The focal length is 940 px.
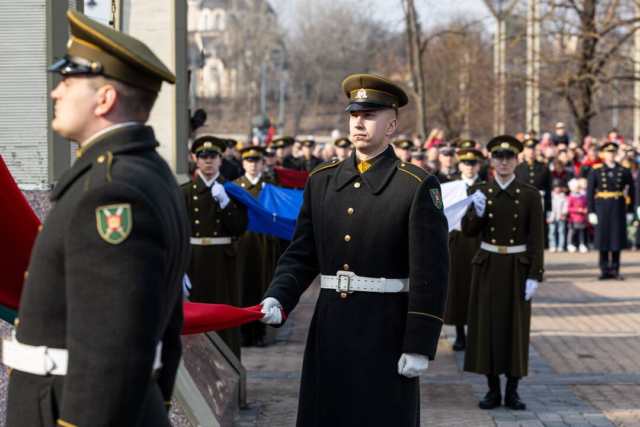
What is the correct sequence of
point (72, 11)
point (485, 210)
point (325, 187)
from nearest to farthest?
1. point (72, 11)
2. point (325, 187)
3. point (485, 210)

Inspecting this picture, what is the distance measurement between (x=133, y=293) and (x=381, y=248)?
80.5 inches

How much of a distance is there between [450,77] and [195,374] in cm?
2779

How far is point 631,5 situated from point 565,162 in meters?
4.66

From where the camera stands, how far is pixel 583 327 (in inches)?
441

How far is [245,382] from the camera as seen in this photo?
24.4 ft

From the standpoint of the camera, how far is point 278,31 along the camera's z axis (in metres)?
74.0

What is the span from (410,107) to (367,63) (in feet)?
91.9

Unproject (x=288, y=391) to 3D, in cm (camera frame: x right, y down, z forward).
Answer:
(-27, 150, 797)

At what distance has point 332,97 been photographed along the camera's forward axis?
79938 millimetres

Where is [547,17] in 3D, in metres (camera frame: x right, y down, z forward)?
(5.31, -4.56, 22.00)

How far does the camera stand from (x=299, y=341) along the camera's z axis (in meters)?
10.4

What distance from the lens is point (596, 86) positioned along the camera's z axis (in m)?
21.9

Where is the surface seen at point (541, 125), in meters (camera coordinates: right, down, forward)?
(11.00, -4.37, 46.91)

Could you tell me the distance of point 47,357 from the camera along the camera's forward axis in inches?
103

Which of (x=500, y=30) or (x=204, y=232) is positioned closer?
(x=204, y=232)

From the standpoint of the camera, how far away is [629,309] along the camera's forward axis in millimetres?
12492

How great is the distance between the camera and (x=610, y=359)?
9.38m

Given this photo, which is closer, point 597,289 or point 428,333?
point 428,333

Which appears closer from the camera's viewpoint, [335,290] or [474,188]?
[335,290]

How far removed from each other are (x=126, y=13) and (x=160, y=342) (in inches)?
299

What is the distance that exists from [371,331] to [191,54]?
67530 millimetres

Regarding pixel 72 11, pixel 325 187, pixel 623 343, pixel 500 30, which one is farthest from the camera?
pixel 500 30
